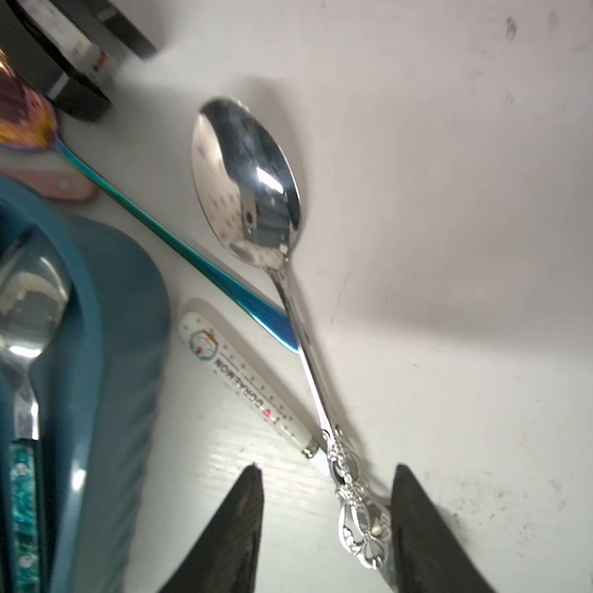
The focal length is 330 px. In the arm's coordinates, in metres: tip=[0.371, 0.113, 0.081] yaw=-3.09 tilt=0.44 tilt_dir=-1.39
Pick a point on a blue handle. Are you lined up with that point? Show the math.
Blue handle: pixel (269, 316)
Spot straight below the gripper: (325, 403)
Offset right in the picture: about -0.027 m
Offset up in the picture: about 0.039 m
Picture right, in the arm's axes = (cos(yaw), sin(yaw)) = (cos(-3.09), sin(-3.09)) = (-0.999, -0.052)
Picture up, in the arm's axes = (-sin(yaw), cos(yaw)) = (0.052, -0.999)
Move = offset right * picture right + offset up * picture up = -0.027 * (-0.999, -0.052) + 0.039 * (0.052, -0.999) = (0.029, -0.038) m
Goal = tip + move = (0.371, 0.113) + (0.029, -0.038) = (0.400, 0.075) m
Length of the move = sqrt(0.029^2 + (-0.038)^2) = 0.048 m
Lined up (within 0.02 m)? 0.048 >= 0.02, so no
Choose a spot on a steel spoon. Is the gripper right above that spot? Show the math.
Steel spoon: pixel (245, 186)
Spot straight below the gripper: (325, 403)
Offset right in the picture: about -0.034 m
Offset up in the picture: about 0.093 m
Picture right, in the arm's axes = (cos(yaw), sin(yaw)) = (cos(-3.09), sin(-3.09)) = (-0.999, -0.052)
Picture up, in the arm's axes = (-sin(yaw), cos(yaw)) = (0.052, -0.999)
Move = offset right * picture right + offset up * picture up = -0.034 * (-0.999, -0.052) + 0.093 * (0.052, -0.999) = (0.039, -0.091) m
Goal = tip + move = (0.371, 0.113) + (0.039, -0.091) = (0.410, 0.022) m
Length of the move = sqrt(0.039^2 + (-0.091)^2) = 0.099 m
Lined up (within 0.02 m)? 0.099 >= 0.02, so no
